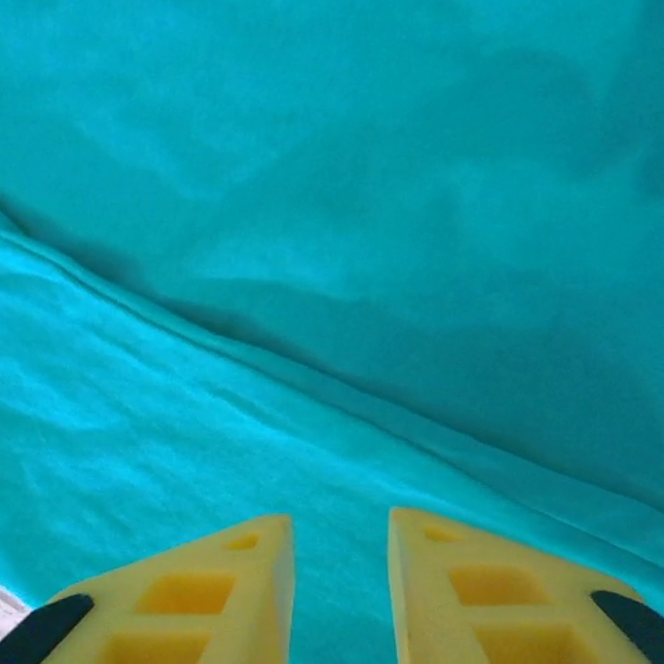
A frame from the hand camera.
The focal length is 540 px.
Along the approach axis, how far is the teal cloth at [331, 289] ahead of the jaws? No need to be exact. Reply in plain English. Moving straight along its axis, the tool tip reaches the level of the teal cloth at [331, 289] after 51 mm.
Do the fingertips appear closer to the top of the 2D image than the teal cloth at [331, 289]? No.
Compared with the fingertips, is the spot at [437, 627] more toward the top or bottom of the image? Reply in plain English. The spot at [437, 627] is nearer the bottom of the image than the fingertips.
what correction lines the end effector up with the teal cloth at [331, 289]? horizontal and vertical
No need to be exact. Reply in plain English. The gripper is lined up with the teal cloth at [331, 289] once it moves 2 mm to the left and 26 mm up.
